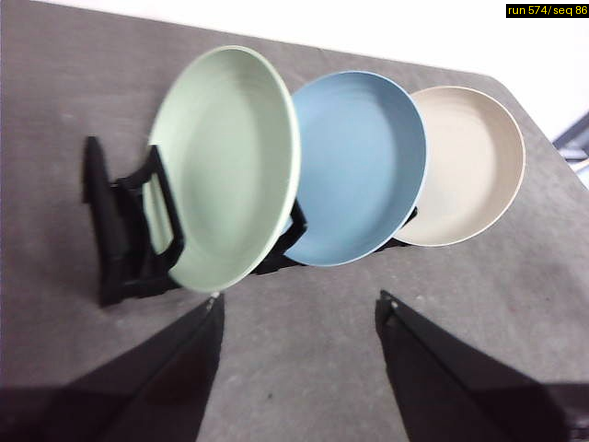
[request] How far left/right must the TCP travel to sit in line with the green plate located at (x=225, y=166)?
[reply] left: 6.8 centimeters
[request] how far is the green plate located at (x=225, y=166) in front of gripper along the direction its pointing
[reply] 25.4 centimeters
